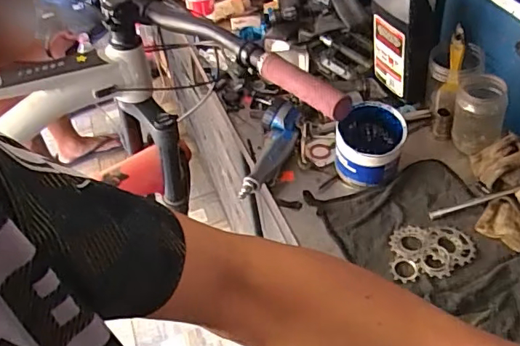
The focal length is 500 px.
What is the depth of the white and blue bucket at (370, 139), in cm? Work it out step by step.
Edges: (370, 100), (370, 187)
True span: about 13.2 cm
Apparent span = 187 - 100 = 87 px
Depth = focal length * true span / apparent span = 500 * 13.2 / 87 = 75.9 cm
